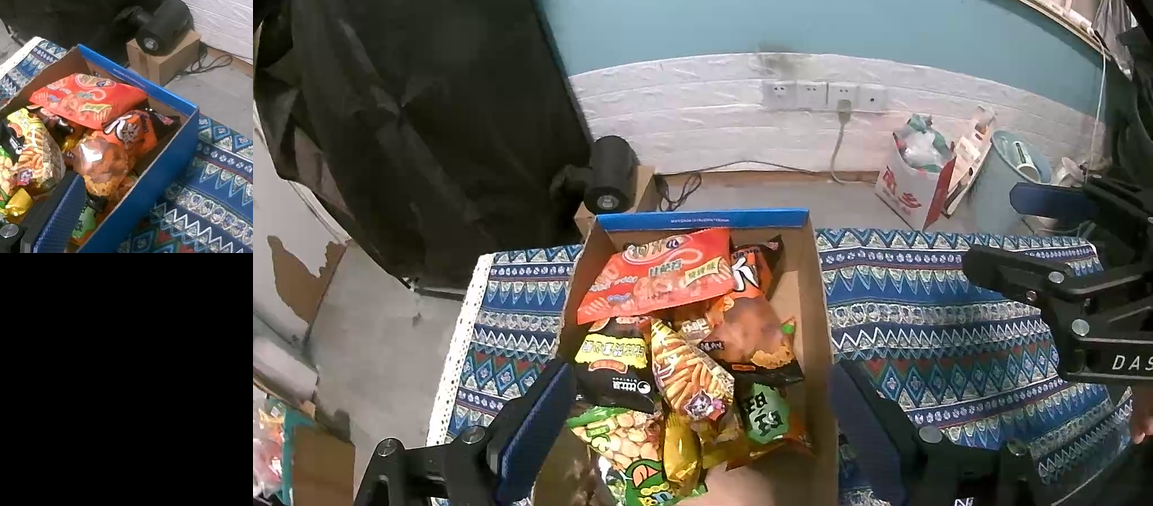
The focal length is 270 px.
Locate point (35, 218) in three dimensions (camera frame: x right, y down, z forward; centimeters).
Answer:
(-3.3, 3.3, 9.0)

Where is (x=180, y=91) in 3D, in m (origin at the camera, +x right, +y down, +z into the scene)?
(0.193, -0.125, 0.943)

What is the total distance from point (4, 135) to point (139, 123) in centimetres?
18.7

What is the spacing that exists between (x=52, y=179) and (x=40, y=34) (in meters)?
0.638

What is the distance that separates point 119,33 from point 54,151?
699 millimetres

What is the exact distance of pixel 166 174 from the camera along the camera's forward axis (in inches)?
13.13

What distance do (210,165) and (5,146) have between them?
0.286 m

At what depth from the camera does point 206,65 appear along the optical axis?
989mm

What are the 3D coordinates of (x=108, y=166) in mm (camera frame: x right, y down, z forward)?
(-20, 45, 302)

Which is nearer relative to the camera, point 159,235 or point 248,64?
point 159,235

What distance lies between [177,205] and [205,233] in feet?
0.181

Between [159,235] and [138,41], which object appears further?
[138,41]

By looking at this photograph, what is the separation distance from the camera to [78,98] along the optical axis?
0.353 metres

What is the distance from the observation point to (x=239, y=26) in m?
0.829

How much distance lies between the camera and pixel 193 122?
12.26 inches

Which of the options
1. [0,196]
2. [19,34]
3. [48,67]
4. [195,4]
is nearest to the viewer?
[0,196]

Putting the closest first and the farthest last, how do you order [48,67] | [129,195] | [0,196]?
[129,195] → [0,196] → [48,67]

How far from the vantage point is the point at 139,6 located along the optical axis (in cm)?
88.7

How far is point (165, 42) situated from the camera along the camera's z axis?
855mm

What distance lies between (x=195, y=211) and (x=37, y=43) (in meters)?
0.520

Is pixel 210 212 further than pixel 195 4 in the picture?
No

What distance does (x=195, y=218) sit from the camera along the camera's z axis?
327 millimetres

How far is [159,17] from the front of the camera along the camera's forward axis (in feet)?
2.859
